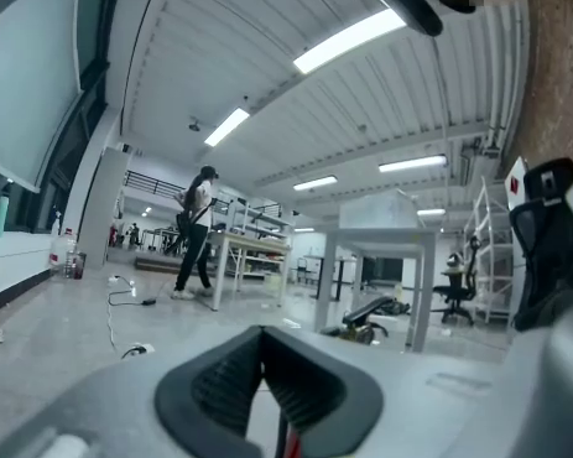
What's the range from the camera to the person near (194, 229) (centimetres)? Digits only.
167.7
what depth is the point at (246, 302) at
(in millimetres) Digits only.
2034
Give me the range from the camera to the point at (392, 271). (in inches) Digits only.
317.9
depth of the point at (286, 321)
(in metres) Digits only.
1.603
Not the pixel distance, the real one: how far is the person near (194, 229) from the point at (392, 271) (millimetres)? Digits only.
8812
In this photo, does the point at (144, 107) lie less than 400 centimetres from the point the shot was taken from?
yes
